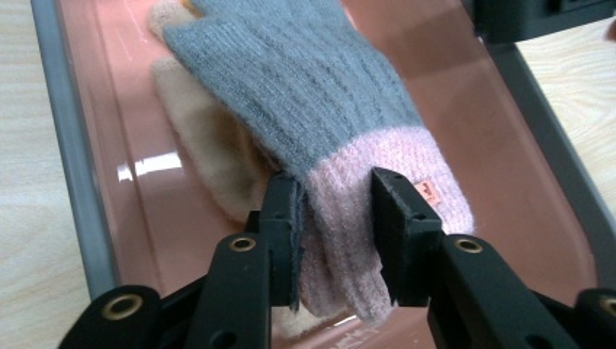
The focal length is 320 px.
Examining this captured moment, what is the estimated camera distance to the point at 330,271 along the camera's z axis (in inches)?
3.53

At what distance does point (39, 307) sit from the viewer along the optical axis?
132 millimetres

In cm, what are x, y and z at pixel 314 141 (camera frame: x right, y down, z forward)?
(0.2, -0.9, 8.9)

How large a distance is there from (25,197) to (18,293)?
4.1 cm

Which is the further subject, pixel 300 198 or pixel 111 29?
pixel 111 29

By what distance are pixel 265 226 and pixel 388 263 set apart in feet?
0.115

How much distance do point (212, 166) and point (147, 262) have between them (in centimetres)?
5.7

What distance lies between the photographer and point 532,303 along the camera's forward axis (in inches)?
1.99

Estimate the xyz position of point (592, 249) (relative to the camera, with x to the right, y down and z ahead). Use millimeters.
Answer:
(133, 35, 147)

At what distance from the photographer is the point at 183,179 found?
0.166 m

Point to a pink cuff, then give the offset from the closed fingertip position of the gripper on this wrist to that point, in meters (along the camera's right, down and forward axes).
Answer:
[349,192], offset (0.002, -0.002, -0.024)

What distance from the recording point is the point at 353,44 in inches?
5.65

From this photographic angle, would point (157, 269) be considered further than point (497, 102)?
No

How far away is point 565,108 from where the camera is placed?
0.339 m

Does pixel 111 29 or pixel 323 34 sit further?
pixel 111 29

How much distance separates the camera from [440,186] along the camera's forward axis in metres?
0.109

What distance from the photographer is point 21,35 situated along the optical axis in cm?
16.1

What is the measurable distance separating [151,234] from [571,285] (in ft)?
0.685
